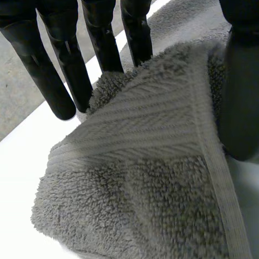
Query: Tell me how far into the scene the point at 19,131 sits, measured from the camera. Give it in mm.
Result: approximately 572 millimeters
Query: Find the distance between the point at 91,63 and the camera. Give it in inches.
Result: approximately 25.6 inches
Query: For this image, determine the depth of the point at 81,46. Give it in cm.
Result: approximately 68.8 centimeters
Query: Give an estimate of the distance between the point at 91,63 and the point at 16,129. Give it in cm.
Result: approximately 28.2 centimeters
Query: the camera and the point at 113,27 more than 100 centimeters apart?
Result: no
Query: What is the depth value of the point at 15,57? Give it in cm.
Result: approximately 61.3 centimeters
